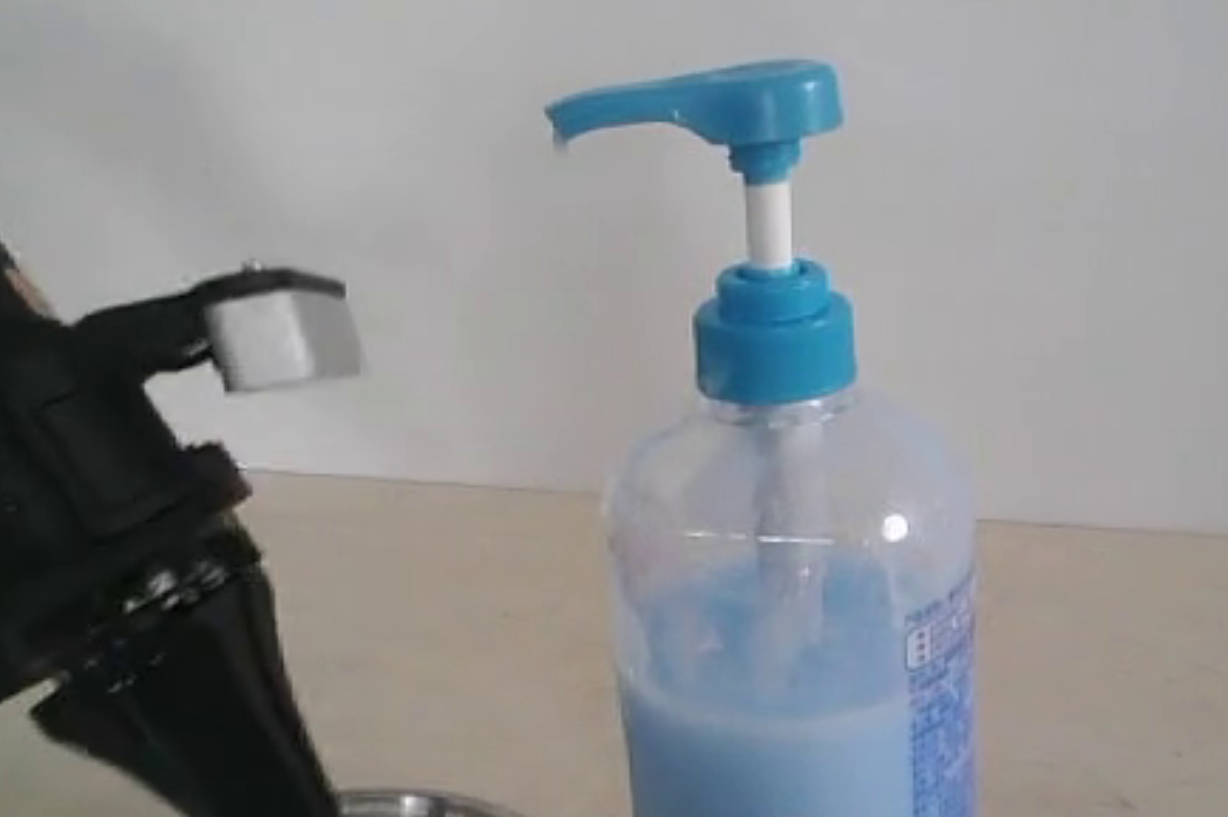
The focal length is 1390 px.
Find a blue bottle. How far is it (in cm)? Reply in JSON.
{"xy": [789, 526], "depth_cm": 29.3}
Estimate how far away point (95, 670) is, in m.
0.33
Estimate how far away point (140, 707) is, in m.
0.34
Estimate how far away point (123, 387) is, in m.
0.34
